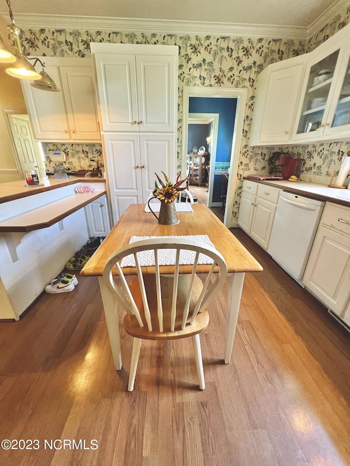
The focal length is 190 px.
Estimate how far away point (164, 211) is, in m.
1.237
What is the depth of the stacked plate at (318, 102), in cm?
202.3
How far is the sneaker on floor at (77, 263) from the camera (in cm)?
211.9
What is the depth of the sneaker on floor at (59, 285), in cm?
177.4
